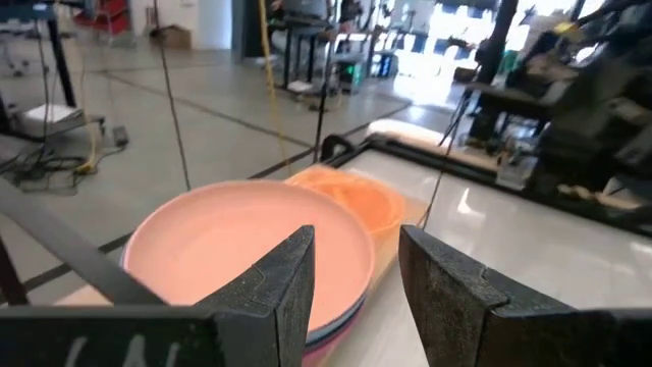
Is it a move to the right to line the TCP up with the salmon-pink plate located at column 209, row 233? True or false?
False.

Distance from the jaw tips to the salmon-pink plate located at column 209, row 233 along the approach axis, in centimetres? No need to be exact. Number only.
18

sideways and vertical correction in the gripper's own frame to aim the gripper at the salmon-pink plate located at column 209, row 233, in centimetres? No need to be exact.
left: 13 and down: 9

